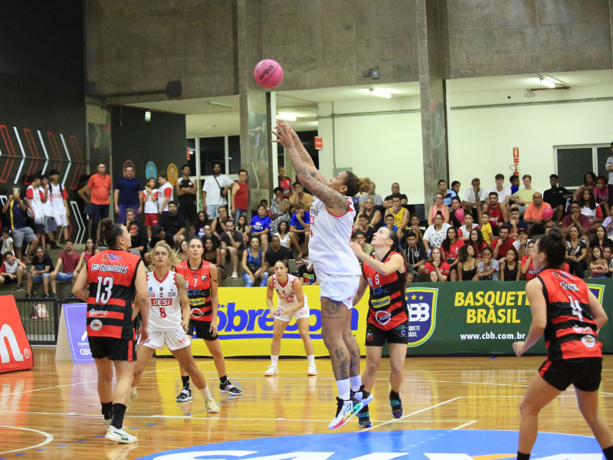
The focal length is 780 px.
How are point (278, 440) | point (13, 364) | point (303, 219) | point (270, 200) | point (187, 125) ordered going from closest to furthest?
point (278, 440) → point (13, 364) → point (303, 219) → point (270, 200) → point (187, 125)

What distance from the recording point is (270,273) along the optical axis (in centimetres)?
1589

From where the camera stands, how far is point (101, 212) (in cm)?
2147

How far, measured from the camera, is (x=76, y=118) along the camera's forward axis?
2332 centimetres

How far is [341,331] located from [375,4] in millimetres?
16549

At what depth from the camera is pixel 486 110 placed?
1003 inches

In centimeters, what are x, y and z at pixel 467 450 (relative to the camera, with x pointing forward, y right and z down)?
(637, 130, 179)

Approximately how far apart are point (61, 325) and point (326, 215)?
10.2m

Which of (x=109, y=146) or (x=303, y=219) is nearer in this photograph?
(x=303, y=219)

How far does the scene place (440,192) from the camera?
1962 centimetres

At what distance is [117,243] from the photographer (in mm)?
7240

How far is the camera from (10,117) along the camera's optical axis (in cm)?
2116

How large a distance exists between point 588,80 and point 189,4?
12055 mm

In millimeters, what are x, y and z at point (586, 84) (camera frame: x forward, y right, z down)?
(24282, 8641, -4484)

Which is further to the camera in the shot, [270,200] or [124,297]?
[270,200]

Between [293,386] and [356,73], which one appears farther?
[356,73]

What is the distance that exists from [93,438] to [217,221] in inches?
484

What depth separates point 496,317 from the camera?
1391cm

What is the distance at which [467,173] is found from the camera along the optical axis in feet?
84.2

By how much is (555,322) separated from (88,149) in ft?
67.0

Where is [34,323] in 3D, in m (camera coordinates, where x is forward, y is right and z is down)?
(17.03, -6.02, 2.06)

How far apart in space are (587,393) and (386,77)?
17.6m

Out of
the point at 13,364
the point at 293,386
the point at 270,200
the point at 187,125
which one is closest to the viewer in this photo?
the point at 293,386
